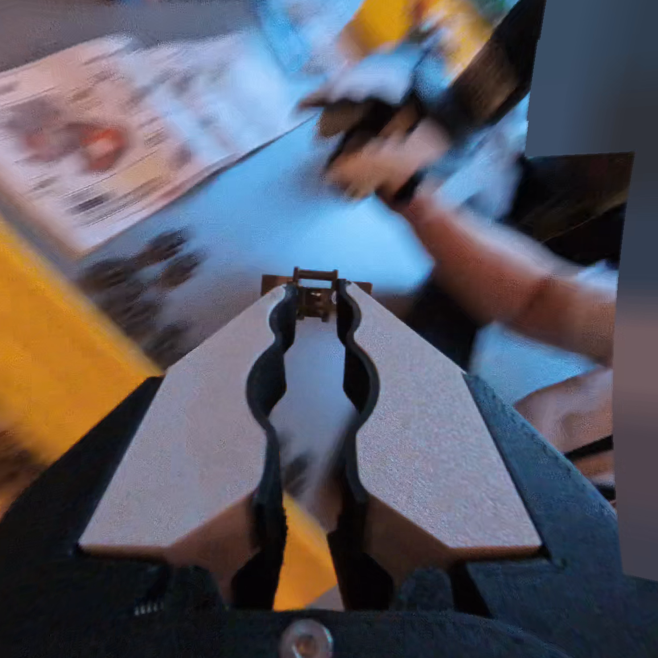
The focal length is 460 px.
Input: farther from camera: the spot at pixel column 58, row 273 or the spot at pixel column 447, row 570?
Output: The spot at pixel column 58, row 273.
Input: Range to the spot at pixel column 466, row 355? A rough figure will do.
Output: 52 centimetres.
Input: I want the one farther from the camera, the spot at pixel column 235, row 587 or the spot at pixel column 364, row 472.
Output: The spot at pixel column 235, row 587.
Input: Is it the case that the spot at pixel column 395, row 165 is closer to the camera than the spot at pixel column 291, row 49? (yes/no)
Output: Yes.
